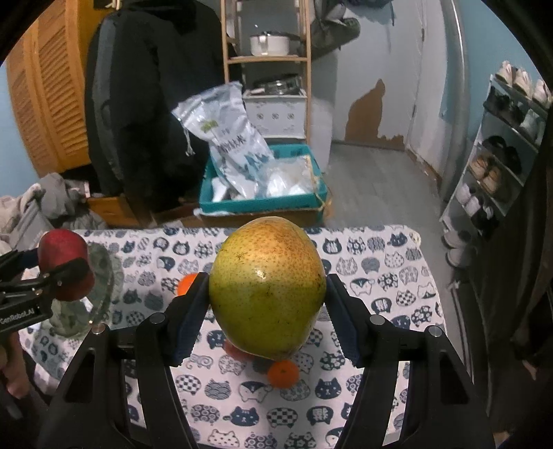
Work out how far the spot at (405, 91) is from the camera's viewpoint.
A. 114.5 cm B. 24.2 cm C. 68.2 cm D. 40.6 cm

A

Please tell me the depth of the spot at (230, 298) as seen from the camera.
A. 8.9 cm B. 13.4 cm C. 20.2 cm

A

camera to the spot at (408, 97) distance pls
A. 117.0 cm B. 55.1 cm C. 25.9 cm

A

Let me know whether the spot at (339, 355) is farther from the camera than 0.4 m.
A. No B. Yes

A

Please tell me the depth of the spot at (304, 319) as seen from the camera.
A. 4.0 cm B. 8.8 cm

B

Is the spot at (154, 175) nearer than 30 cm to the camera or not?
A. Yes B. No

B

